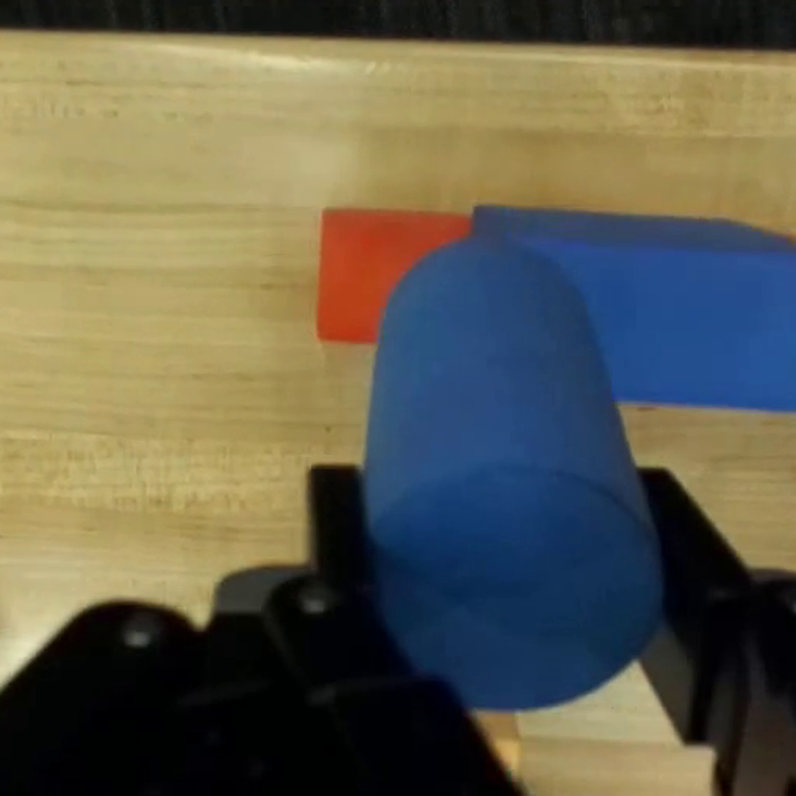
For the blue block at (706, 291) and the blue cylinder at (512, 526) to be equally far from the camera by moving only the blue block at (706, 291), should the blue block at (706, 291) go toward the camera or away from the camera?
toward the camera

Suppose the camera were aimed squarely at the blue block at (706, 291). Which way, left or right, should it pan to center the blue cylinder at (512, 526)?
left

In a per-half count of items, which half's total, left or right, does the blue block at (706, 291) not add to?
left

